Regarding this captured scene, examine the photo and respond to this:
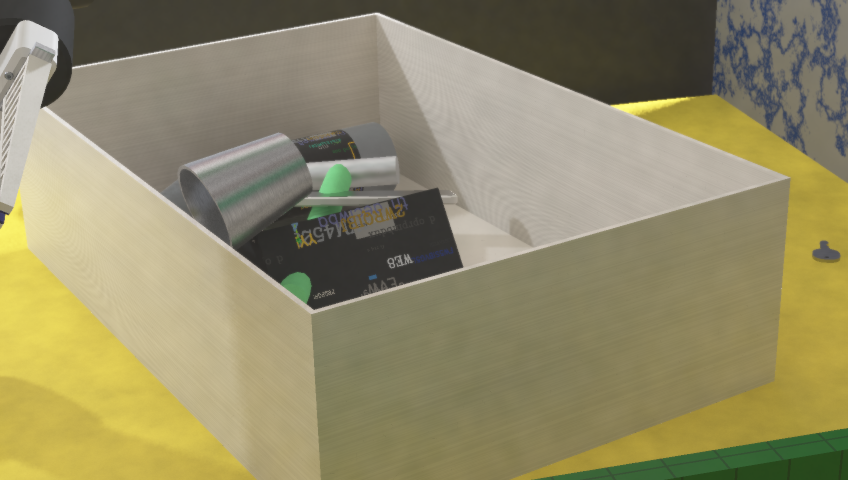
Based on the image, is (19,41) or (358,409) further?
(358,409)

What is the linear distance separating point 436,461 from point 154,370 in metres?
0.30

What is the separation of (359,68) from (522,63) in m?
0.30

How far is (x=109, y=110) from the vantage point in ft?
4.70

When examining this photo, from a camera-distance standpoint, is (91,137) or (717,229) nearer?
(717,229)

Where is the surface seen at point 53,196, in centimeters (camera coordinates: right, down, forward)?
(-33.0, -3.9, 132.1)

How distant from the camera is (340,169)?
1392mm

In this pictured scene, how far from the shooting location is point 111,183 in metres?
1.17

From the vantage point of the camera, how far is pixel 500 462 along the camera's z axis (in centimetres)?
102.9

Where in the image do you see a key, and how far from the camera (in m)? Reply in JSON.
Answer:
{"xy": [825, 253], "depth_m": 1.375}

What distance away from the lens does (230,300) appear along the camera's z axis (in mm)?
1011

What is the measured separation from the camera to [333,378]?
0.93 meters

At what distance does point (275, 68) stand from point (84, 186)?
33.5cm

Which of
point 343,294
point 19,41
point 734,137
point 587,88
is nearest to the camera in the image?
point 19,41

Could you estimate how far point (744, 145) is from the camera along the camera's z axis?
1.66m

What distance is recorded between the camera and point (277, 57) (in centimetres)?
151.3

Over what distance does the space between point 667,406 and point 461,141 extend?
1.484 feet

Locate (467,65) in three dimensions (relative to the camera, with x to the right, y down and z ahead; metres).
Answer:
(0.042, -0.168, 1.429)
